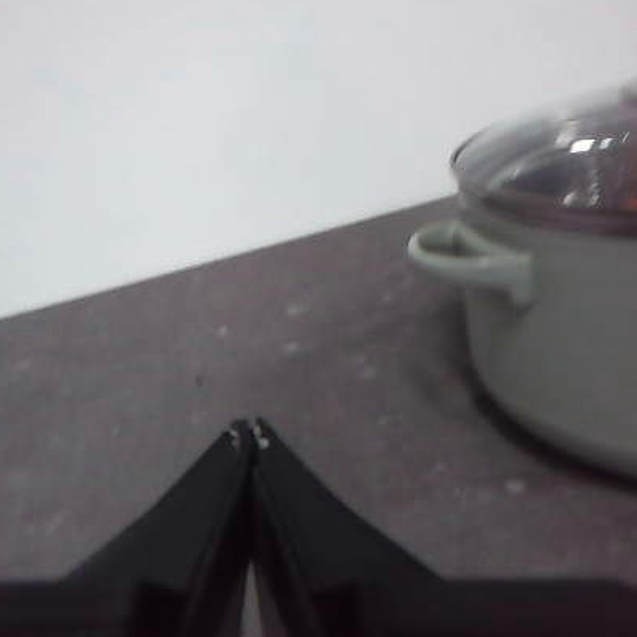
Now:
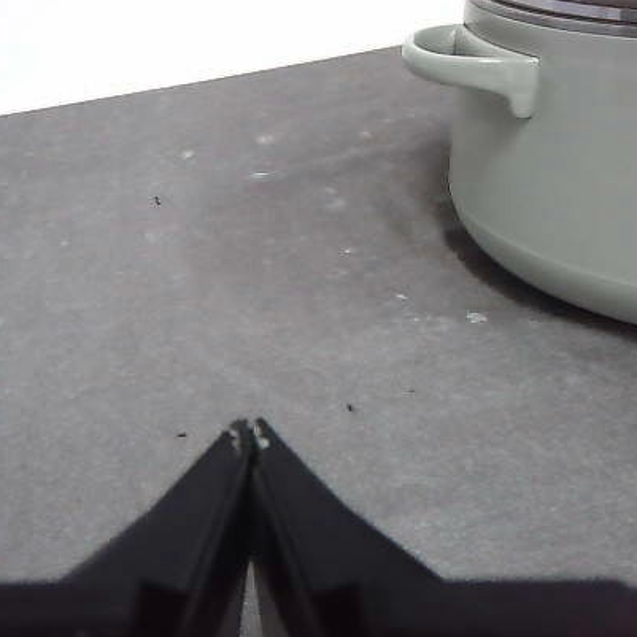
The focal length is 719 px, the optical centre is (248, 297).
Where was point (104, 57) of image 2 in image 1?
[140, 244]
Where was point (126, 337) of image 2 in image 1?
hidden
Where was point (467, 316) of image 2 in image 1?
[506, 486]
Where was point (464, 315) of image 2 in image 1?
[503, 484]
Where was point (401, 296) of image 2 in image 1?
[439, 466]
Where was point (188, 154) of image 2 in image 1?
[223, 331]
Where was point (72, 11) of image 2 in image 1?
[110, 208]
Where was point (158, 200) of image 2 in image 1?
[199, 381]
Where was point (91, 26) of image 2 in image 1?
[128, 218]
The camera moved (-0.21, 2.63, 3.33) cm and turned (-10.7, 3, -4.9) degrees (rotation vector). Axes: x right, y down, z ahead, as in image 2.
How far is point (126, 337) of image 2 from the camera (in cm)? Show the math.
In image 1: hidden, so can't triangulate
Depth ≈ 38.1 cm
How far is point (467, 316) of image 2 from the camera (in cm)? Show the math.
In image 1: (506, 486)
Lens distortion: small
Corrected for the turn = (506, 486) rotated by (10.7, -3, 4.9) degrees = (446, 364)
Parallax in y = 364 − 316 = 48 px
Pixels from centre = 364 − 297 = 67 px
Depth = (focal length × move down − pixels from centre × move ahead) ÷ parallax = (719 × 2.63 − 67 × 3.33) ÷ 48 = (1890.97 − 223.11) ÷ 48 = 1667.86 ÷ 48 = 34.7 cm
